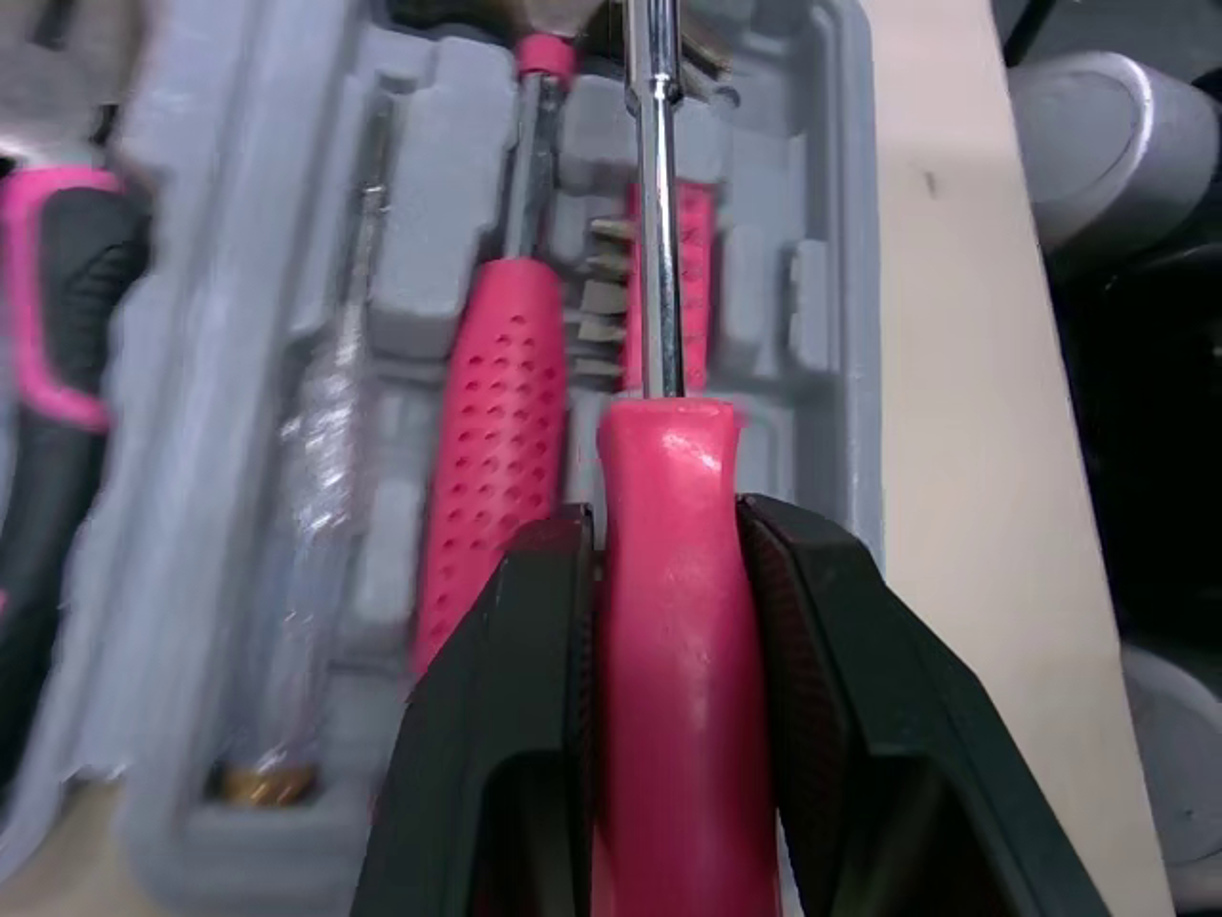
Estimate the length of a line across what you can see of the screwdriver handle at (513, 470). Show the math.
True span ~ 2.0 cm
Edges: (438, 462), (558, 475)
Span in pixels = sqrt((558 - 438)**2 + (475 - 462)**2) = 121 px
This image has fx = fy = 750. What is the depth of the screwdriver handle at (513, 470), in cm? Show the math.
Depth = focal length * true span / span in pixels = 750 * 2.0 / 121 = 12.4 cm
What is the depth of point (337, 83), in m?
0.130
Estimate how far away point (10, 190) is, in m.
0.116
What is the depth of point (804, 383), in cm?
14.3
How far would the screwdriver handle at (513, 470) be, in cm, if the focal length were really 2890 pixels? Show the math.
Depth = focal length * true span / span in pixels = 2890 * 2.0 / 121 = 47.8 cm
